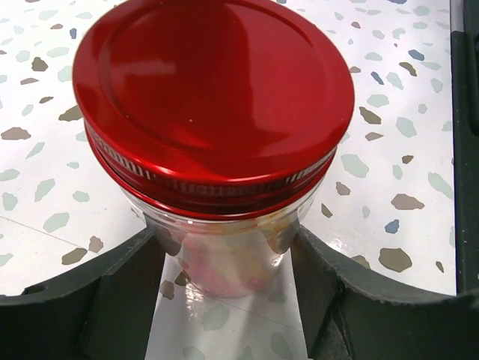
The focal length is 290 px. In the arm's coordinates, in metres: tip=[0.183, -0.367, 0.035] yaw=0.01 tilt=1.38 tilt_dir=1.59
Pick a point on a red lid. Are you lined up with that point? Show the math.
Red lid: pixel (214, 97)
Where the gripper would land, going straight down: (228, 230)
Error right in the image: about 0.003 m
Error up in the image: about -0.011 m (as if seen from straight overhead; perspective puts the point's pixel above the landing spot)
Image right, in the arm's axes = (cos(yaw), sin(yaw)) = (cos(0.01), sin(0.01)) = (1.000, 0.010)
Image up, in the arm's axes = (-sin(yaw), cos(yaw)) = (-0.010, 1.000)
Move = error right * image right + error up * image up = 0.003 * (1.000, 0.010) + (-0.011) * (-0.010, 1.000) = (0.003, -0.011) m
Target = tip + move = (0.183, -0.367) + (0.003, -0.011) = (0.186, -0.378) m
Distance to move = sqrt(0.003^2 + (-0.011)^2) = 0.011 m
Lined up (within 0.02 m)? 0.011 < 0.02, so yes
